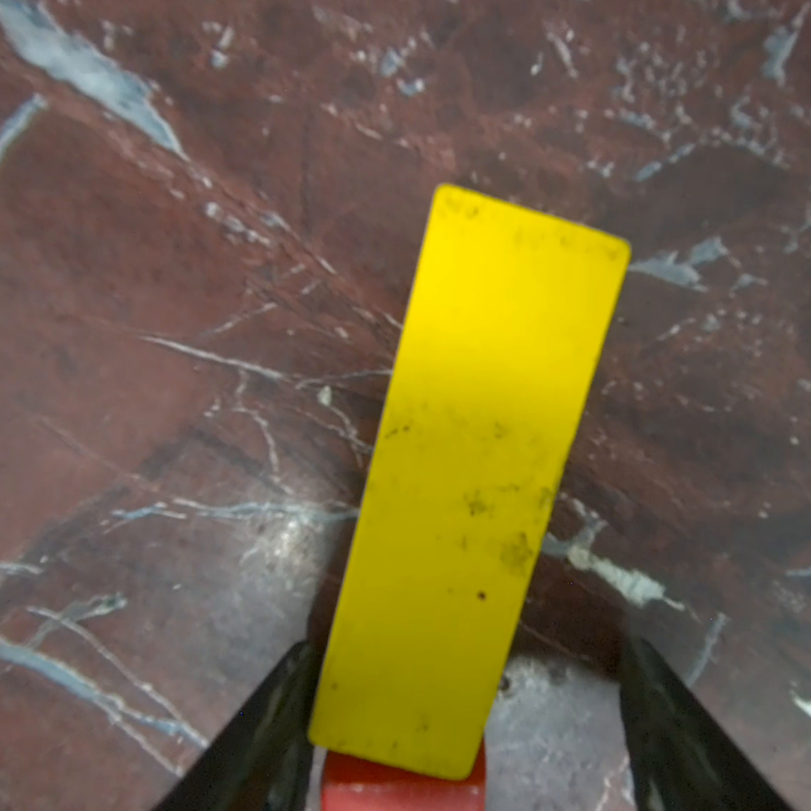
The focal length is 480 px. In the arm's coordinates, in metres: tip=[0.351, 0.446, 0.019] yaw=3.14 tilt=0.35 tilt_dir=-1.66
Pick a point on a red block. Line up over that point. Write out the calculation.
Red block: at (402, 796)
Going straight down, the gripper lands at: (472, 664)
Gap right in the picture ~ -0.013 m
Gap up in the picture ~ -0.016 m
Picture right, in the arm's axes = (cos(yaw), sin(yaw)) = (cos(3.14), sin(3.14)) = (-1.000, 0.002)
Picture up, in the arm's axes = (-sin(yaw), cos(yaw)) = (-0.002, -1.000)
Move = gap right * picture right + gap up * picture up = -0.013 * (-1.000, 0.002) + (-0.016) * (-0.002, -1.000) = (0.013, 0.016) m
Target = tip + move = (0.351, 0.446) + (0.013, 0.016) = (0.364, 0.462) m
Distance to move = sqrt(0.013**2 + 0.016**2) = 0.021 m
Lined up before the move (within 0.02 m)? 0.021 >= 0.02, so no
